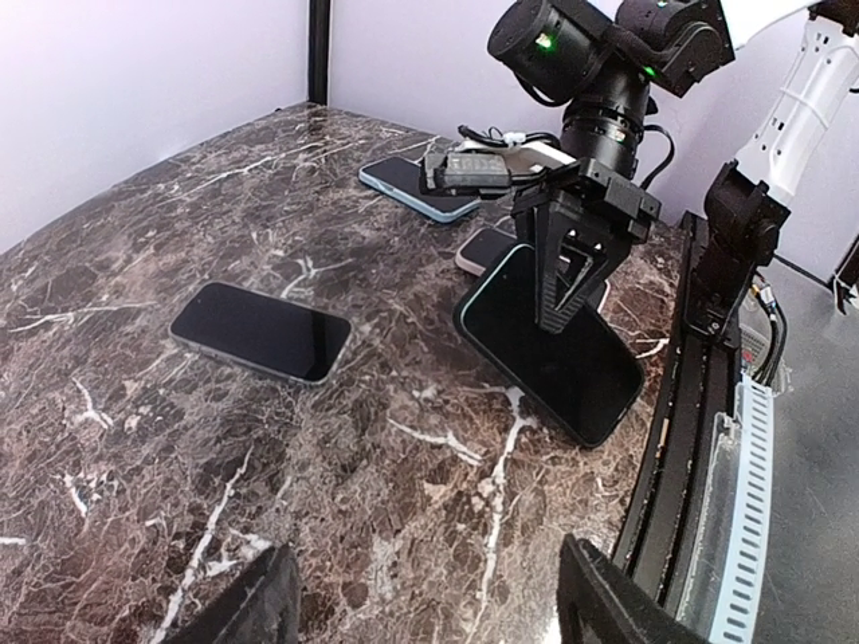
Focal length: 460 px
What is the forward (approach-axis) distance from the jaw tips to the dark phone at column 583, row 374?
209 mm
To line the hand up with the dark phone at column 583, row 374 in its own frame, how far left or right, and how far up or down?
right by 113 mm, down by 73 mm
